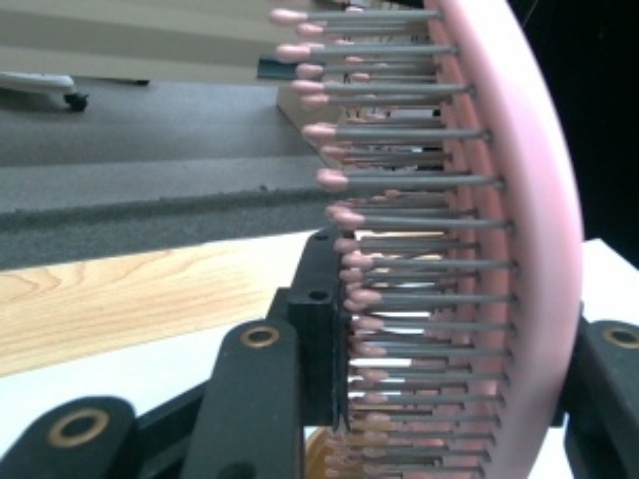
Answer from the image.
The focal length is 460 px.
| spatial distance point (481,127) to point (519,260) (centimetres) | 2.0 |
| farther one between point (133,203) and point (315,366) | point (133,203) |
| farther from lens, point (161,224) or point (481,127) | point (161,224) |
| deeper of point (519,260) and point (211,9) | point (211,9) |
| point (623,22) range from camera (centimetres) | 107.6 |
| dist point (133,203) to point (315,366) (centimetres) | 136.6 |
